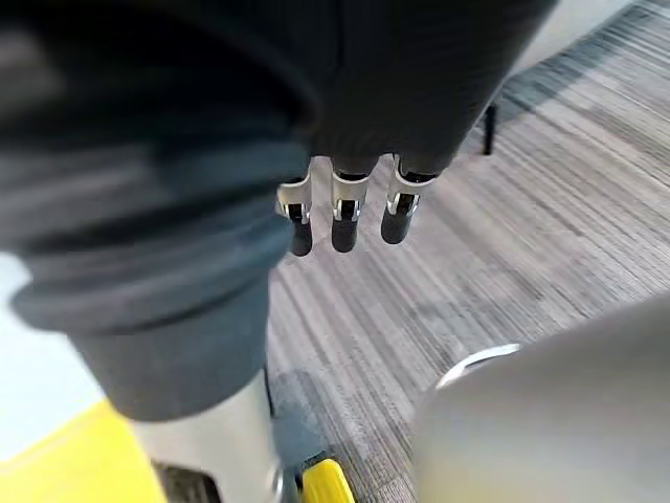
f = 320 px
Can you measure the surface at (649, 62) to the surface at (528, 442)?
Around 83.7 centimeters.
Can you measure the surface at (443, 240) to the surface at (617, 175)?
Around 30.7 centimeters.
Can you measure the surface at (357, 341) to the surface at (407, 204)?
Around 49.8 centimeters.
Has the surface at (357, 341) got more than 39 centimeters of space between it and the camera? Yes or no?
yes
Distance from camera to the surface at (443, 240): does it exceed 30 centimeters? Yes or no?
yes
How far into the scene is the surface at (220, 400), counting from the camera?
Estimated at 6.0 centimeters.
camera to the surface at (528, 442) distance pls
14.2 centimeters from the camera.
